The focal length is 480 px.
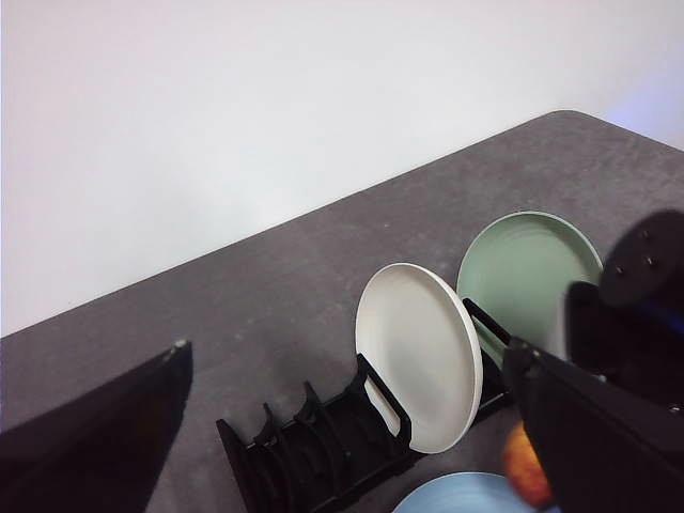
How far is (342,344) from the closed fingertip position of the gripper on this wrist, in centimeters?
57.0

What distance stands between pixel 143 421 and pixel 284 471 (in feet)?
1.547

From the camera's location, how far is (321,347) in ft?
2.248

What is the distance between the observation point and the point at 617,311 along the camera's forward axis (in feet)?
0.870

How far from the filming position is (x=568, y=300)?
313 millimetres

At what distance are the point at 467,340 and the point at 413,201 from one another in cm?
50.9

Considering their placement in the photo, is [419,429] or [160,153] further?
[160,153]

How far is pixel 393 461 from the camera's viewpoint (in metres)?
0.523

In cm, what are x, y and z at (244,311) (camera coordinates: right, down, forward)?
(-16.6, 8.6, 76.2)

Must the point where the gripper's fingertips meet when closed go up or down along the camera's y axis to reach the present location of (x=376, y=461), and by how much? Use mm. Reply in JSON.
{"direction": "down", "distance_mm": 195}

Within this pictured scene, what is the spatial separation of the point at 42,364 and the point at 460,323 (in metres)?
0.629

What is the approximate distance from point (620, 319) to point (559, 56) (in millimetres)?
925

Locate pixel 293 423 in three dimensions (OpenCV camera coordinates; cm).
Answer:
(-6.7, 19.7, 57.5)

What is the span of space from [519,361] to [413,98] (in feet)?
2.835

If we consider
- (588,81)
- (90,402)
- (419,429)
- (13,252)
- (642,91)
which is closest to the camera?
(90,402)

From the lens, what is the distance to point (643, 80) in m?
1.196

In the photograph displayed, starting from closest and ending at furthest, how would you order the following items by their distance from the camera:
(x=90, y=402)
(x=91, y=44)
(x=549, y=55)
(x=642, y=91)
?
(x=90, y=402), (x=91, y=44), (x=549, y=55), (x=642, y=91)

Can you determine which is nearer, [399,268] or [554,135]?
[399,268]

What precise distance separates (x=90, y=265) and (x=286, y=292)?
1.063 ft

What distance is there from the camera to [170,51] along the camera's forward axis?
68.2cm

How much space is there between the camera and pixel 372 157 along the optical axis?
94.9 cm

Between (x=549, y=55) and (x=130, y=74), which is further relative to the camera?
(x=549, y=55)

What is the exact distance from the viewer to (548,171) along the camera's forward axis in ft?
3.091

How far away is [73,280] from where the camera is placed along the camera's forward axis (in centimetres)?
79.3

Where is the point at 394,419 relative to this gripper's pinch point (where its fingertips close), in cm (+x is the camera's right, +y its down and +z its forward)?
(5.0, 15.4, 42.5)

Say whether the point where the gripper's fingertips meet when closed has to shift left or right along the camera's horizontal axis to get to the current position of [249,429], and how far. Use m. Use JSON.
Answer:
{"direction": "left", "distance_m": 0.021}

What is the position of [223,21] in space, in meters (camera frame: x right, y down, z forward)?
(-0.179, -0.334, 0.693)
